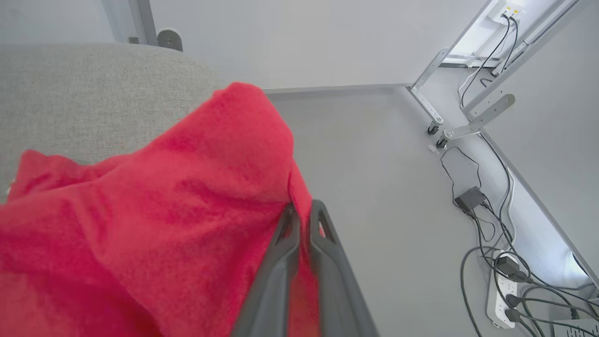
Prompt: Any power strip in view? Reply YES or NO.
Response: YES

